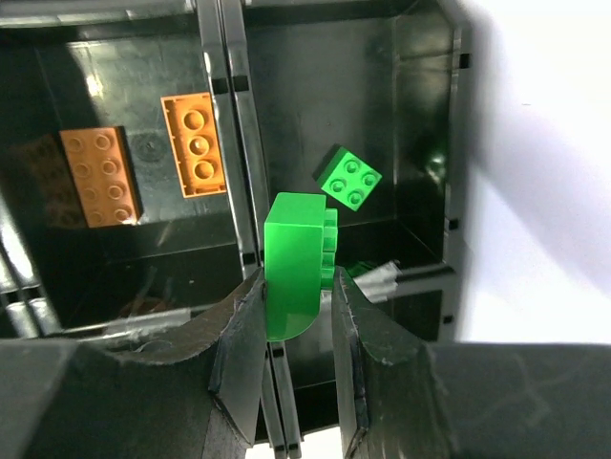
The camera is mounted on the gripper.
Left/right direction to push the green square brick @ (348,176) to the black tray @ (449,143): right.
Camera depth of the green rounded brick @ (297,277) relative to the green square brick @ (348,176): closer.
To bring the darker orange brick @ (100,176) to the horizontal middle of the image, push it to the right.
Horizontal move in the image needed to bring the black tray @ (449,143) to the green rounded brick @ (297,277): left.
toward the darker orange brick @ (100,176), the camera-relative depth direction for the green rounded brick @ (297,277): farther
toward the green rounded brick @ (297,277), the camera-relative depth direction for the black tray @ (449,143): closer
